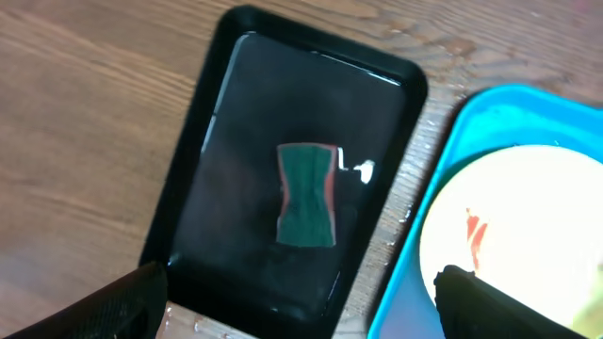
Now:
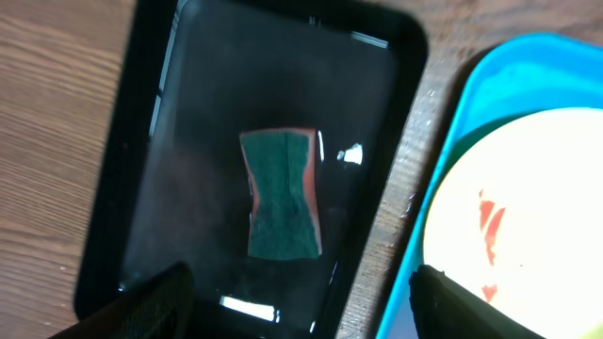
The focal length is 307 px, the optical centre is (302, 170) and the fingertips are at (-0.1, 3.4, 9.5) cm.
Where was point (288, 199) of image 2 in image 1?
[312, 199]
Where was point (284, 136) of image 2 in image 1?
[312, 149]
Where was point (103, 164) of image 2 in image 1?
[171, 162]
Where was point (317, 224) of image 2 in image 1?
[333, 220]
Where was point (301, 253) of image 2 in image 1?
[319, 242]
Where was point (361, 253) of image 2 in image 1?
[366, 247]
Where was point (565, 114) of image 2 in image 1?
[539, 150]
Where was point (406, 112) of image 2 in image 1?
[409, 137]
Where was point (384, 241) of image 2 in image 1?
[386, 240]
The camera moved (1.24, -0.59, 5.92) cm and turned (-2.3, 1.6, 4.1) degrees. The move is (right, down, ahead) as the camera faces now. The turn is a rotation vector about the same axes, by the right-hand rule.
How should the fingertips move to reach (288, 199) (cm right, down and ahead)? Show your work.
In image 1: (312, 199)
Lens distortion: small
Corrected for the turn = (312, 199) rotated by (2.3, -1.6, -4.1) degrees = (305, 186)
Parallax in x = 305 - 288 = 17 px
Pixels from centre = 305 - 302 = 3 px
Depth = (focal length * move right - pixels from centre * move ahead) / parallax = (307 * 1.24 - 3 * 5.92) / 17 = (380.68 - 17.76) / 17 = 362.92 / 17 = 21.3 cm
Right of the camera = (x - centre x) * depth / focal length = (288 - 302) * 21.3 / 307 = -1.0 cm
Down from the camera = (y - centre y) * depth / focal length = (199 - 170) * 21.3 / 307 = 2.0 cm
From the fingertips = (right, down, depth) - fingertips = (-1.0, 2.0, 21.3) - (-0.1, 3.4, 9.5) = (-0.9, -1.4, 11.8) cm
Between the fingers? no
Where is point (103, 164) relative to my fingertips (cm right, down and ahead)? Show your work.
In image 1: (171, 162)
Lens distortion: small
Corrected for the turn = (171, 162) rotated by (2.3, -1.6, -4.1) degrees = (160, 159)
Parallax in x = 160 - 103 = 57 px
Pixels from centre = 160 - 302 = -142 px
Depth = (focal length * move right - pixels from centre * move ahead) / parallax = (307 * 1.24 - (-142) * 5.92) / 57 = (380.68 - (-840.64)) / 57 = 1221.32 / 57 = 21.4 cm
Right of the camera: about -14.1 cm
Down from the camera: about -0.4 cm
From the fingertips = (right, down, depth) - fingertips = (-14.1, -0.4, 21.4) - (-0.1, 3.4, 9.5) = (-14.0, -3.8, 11.9) cm
Between the fingers? no
